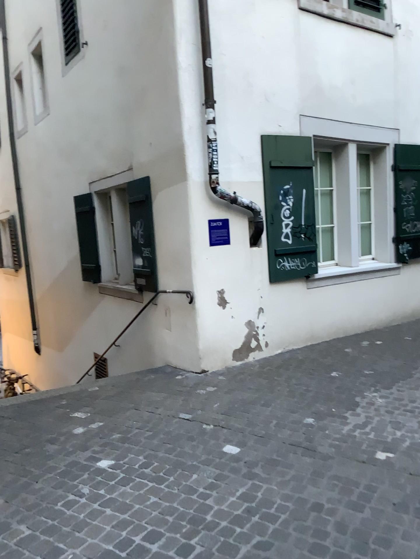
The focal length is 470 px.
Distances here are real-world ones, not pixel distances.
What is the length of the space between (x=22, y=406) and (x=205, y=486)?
233cm

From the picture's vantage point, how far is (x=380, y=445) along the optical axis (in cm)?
306

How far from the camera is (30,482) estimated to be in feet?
9.13

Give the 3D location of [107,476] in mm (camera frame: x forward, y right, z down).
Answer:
(2807, -614, 1224)

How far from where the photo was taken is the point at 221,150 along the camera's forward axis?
4.78 m

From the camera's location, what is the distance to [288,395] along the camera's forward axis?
4.05 meters

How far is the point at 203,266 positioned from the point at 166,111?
1.70 metres

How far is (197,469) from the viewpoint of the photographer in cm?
284

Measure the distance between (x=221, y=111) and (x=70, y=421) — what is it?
3.26 meters

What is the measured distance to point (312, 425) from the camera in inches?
134

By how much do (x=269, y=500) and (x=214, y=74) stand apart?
3.93m

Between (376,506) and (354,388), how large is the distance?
1.79 metres

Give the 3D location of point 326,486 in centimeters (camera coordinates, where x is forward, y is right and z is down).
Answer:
(260, 65, 119)

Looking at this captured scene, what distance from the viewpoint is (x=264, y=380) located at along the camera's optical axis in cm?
450

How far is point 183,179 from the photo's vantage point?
4781 mm

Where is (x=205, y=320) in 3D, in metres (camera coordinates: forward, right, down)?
(4.84, -0.04, 0.50)

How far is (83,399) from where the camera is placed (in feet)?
14.1

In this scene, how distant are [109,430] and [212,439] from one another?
0.81 metres
